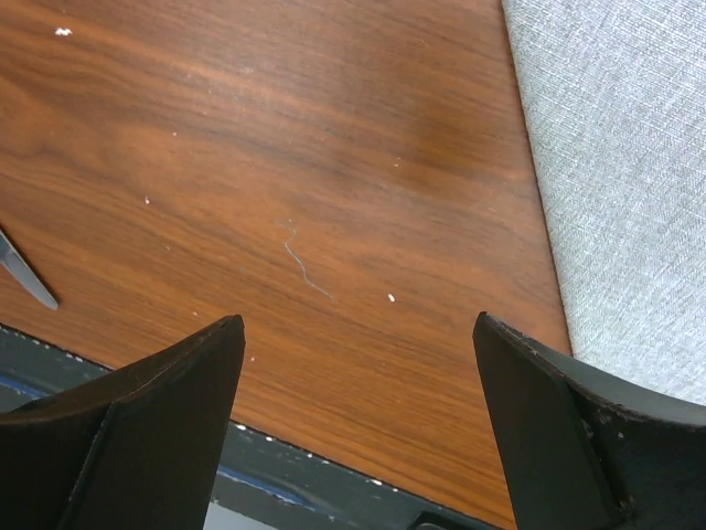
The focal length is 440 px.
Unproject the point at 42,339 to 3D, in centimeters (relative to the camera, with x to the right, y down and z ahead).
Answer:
(-24.3, 5.1, 32.6)

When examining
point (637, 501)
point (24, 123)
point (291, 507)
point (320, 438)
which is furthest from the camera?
point (291, 507)

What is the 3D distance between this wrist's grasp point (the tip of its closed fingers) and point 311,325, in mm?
127

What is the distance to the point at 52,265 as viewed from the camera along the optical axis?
28.6cm

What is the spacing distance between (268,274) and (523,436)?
185 millimetres

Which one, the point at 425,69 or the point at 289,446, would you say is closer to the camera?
the point at 425,69

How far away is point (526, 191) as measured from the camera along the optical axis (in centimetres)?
20.9

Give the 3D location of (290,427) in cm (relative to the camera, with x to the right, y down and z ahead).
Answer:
(-5.4, 11.7, 32.6)

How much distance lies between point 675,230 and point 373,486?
10.73 inches

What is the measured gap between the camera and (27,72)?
221 mm

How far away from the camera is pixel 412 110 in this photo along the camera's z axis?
19.9cm

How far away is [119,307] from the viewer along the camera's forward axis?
0.294m

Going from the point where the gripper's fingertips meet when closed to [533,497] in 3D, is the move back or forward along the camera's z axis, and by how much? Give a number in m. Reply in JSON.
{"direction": "back", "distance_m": 0.050}

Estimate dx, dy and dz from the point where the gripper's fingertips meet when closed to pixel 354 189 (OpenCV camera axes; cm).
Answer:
(-0.2, -6.0, 7.3)

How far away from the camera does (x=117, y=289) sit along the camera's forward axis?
0.286 m

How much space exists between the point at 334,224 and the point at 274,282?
0.056 m

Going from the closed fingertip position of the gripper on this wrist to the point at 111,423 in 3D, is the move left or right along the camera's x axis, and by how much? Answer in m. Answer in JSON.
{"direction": "left", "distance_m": 0.040}

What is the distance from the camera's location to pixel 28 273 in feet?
0.951

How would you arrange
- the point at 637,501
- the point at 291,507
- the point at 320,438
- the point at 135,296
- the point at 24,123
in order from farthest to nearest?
the point at 291,507 → the point at 320,438 → the point at 135,296 → the point at 24,123 → the point at 637,501

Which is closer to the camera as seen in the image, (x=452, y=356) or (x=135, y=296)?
(x=452, y=356)

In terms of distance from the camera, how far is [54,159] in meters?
0.245

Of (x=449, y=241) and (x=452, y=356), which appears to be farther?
(x=452, y=356)

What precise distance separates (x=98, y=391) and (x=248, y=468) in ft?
1.017

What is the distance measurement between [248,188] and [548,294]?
17.1cm

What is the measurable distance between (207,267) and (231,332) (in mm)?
142

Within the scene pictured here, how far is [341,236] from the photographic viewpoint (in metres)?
0.238

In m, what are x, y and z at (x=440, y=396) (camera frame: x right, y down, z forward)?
(0.052, 0.082, 0.283)
